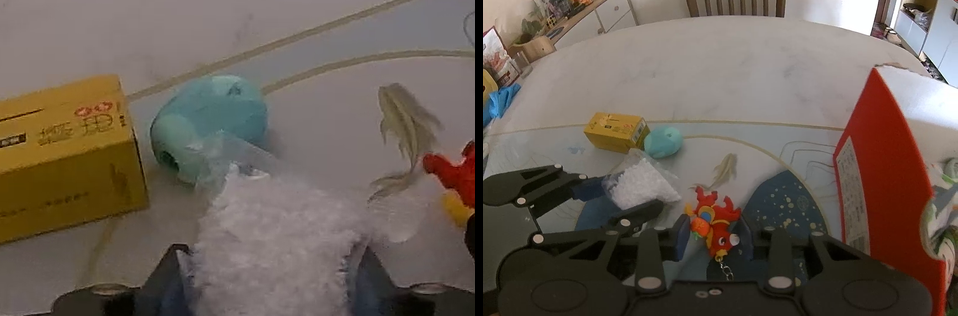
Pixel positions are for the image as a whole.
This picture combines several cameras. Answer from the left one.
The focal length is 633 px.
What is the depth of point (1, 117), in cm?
17.4
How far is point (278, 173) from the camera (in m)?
0.166
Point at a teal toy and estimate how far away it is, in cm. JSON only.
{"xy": [211, 126], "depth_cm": 18.8}
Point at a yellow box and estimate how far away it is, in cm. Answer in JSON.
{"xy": [22, 162], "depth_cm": 16.2}
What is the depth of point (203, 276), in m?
0.139
